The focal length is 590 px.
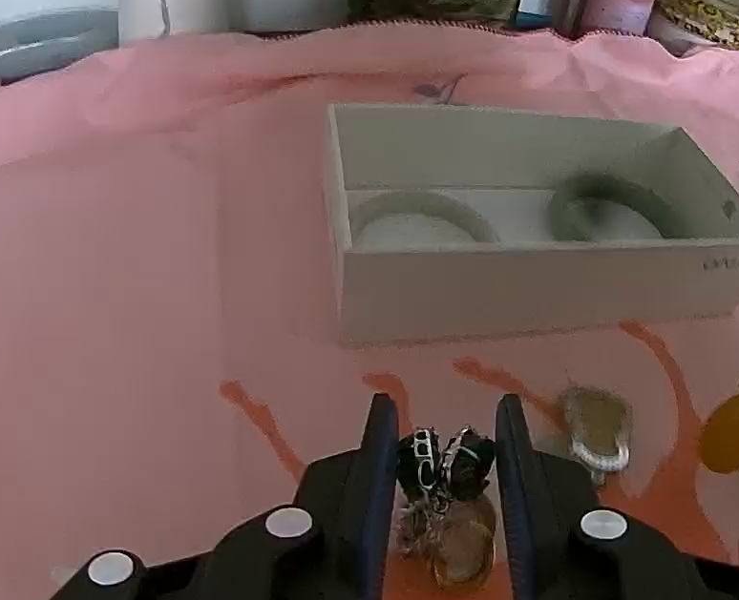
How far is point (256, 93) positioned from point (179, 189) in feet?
0.243

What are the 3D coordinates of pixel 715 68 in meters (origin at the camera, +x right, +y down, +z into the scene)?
(0.265, -0.180, 0.371)

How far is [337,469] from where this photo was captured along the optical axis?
0.099 metres

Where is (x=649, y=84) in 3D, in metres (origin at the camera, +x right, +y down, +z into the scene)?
(0.208, -0.162, 0.383)

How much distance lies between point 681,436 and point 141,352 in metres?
0.202

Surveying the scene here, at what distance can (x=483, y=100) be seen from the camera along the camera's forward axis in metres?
0.345

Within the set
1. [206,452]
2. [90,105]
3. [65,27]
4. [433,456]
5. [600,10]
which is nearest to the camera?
[433,456]

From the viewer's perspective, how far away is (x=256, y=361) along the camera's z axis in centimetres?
20.7

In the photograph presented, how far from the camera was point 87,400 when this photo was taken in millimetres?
188

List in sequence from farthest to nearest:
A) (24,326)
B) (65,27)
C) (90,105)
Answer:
1. (65,27)
2. (90,105)
3. (24,326)

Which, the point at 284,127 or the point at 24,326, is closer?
the point at 24,326

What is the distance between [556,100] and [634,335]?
0.640 ft

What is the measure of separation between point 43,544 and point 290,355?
11.1 centimetres

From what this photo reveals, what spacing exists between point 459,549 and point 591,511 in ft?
0.290

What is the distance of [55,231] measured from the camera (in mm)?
239

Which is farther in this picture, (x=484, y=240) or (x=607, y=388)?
(x=484, y=240)

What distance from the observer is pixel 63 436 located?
7.01 inches

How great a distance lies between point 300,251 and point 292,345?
1.91 inches

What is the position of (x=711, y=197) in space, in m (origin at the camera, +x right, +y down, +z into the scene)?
(0.164, -0.048, 0.245)

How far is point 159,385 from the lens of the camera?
0.642 ft

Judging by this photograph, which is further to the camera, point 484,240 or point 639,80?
point 639,80

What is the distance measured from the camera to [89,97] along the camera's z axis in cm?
28.7

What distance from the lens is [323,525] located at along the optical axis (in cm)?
8.5
